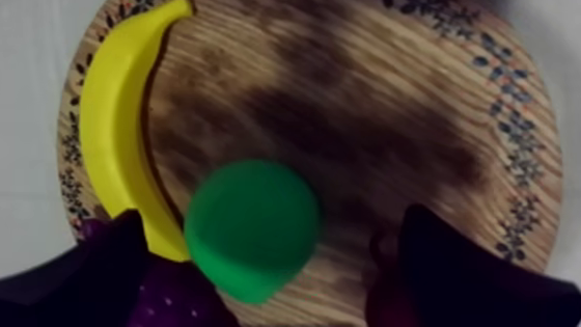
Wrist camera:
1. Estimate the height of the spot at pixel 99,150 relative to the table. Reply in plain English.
It's 4 cm up.
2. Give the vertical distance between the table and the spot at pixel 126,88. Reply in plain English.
It's 3 cm up.
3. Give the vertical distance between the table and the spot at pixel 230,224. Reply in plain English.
Its height is 5 cm.
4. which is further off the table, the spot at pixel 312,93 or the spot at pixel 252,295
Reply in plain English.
It's the spot at pixel 252,295.
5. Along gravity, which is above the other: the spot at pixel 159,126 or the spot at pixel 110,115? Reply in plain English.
The spot at pixel 110,115 is higher.
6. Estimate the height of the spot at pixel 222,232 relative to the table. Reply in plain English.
It's 6 cm up.
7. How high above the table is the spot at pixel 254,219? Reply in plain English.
It's 5 cm up.
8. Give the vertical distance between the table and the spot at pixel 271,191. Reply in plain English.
It's 4 cm up.
